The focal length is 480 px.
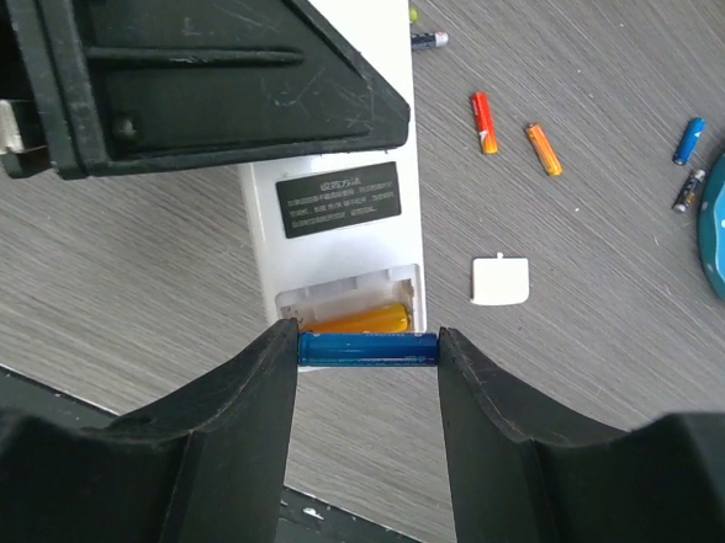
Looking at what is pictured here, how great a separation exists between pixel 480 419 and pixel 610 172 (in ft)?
1.218

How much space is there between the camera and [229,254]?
30.0cm

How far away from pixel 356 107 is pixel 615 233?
347mm

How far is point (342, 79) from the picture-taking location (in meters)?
0.124

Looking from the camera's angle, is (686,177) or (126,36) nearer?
(126,36)

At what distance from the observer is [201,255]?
29.4 centimetres

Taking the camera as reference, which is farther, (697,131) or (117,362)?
(697,131)

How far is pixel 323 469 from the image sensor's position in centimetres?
33.4

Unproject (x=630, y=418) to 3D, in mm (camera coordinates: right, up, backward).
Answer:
(245, -134, -428)

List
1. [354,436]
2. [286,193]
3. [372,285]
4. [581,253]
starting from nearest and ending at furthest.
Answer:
[286,193] → [372,285] → [354,436] → [581,253]

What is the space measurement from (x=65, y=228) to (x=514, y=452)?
279 mm

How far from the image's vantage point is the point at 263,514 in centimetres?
10.3

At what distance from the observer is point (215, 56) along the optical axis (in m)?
0.110

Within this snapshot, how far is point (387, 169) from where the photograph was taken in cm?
14.6

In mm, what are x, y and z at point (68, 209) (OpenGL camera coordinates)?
(-162, 34, -269)

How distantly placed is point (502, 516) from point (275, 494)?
62 mm

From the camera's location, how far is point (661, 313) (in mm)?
427

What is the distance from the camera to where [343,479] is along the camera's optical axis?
34.0 cm

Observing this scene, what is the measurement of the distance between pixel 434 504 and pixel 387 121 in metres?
0.326

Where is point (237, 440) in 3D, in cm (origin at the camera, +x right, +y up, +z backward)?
(-2.2, -2.9, -8.3)

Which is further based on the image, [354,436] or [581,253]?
[581,253]

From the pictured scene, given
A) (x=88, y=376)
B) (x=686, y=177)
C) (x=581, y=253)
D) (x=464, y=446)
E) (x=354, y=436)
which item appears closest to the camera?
(x=464, y=446)

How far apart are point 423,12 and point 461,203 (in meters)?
0.131
